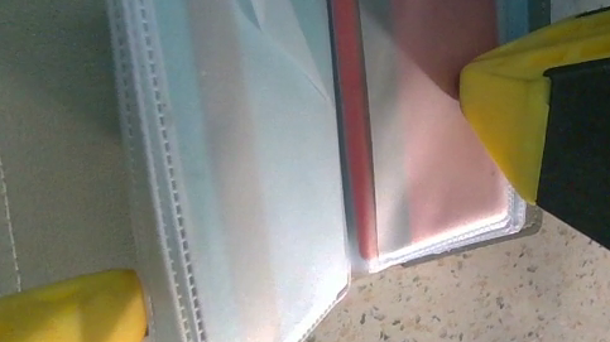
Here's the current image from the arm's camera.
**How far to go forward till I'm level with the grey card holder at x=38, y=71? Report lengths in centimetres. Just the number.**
2.9

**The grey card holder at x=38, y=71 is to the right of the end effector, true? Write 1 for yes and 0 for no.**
0

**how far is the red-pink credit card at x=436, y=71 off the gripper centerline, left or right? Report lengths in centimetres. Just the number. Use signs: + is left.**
-1.4

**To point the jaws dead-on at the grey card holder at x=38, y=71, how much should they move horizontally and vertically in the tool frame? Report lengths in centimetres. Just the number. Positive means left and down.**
(7.5, -3.5)

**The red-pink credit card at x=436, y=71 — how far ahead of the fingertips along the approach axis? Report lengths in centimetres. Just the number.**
6.6

